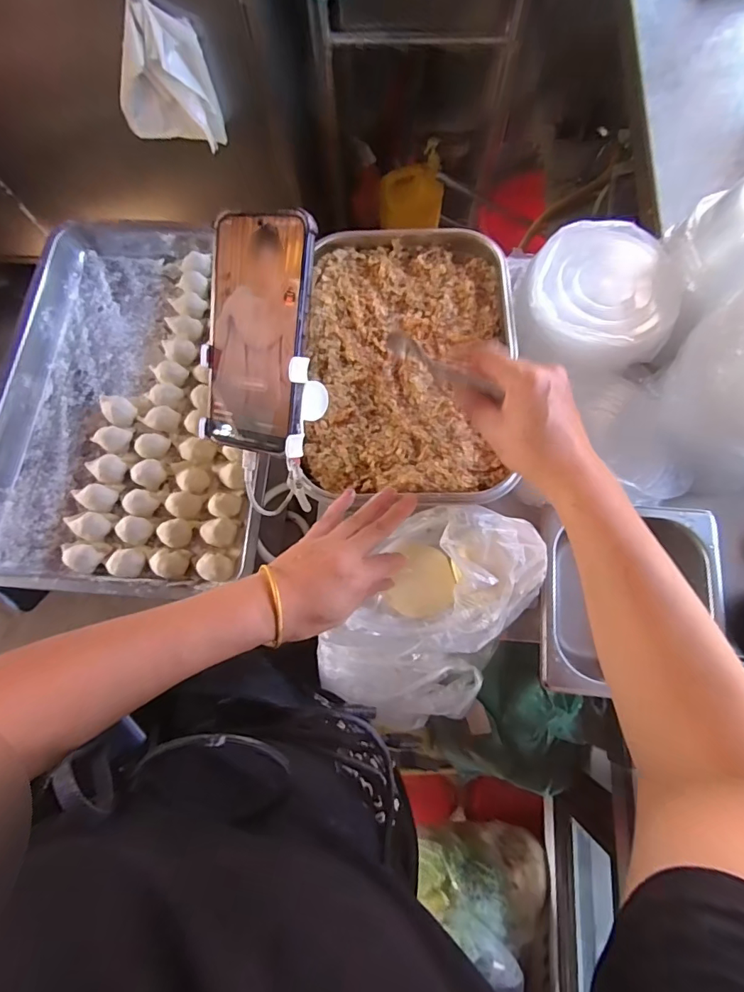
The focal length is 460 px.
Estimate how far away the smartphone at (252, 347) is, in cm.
32.7
